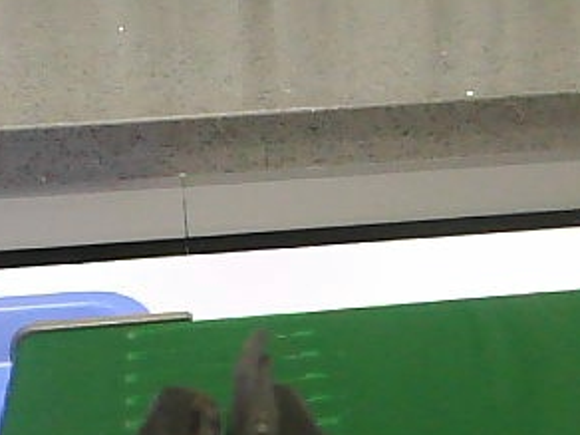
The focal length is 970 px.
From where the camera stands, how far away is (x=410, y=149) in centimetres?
61.2

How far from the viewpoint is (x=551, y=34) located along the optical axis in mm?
710

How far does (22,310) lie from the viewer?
51.2 centimetres

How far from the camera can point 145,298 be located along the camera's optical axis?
57.9 cm

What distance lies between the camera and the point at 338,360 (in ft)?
1.331

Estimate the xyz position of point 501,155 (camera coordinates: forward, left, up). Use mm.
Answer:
(622, -132, 39)

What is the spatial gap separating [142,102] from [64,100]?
50 mm

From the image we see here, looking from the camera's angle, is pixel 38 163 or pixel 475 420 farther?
pixel 38 163

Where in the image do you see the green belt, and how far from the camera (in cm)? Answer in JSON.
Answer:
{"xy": [545, 408], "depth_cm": 37.6}

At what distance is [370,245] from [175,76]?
0.170m

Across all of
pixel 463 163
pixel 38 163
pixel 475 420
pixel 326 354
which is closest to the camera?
pixel 475 420

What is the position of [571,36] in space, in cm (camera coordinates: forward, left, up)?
(70.5, -19.7, 12.7)

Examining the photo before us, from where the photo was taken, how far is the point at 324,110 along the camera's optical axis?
0.589 meters

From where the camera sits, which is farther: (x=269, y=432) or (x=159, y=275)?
(x=159, y=275)

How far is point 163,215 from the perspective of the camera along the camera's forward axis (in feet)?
2.024

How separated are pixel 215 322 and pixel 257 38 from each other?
0.335 meters

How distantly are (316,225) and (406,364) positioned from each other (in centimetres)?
24.2

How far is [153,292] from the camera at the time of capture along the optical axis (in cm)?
58.5
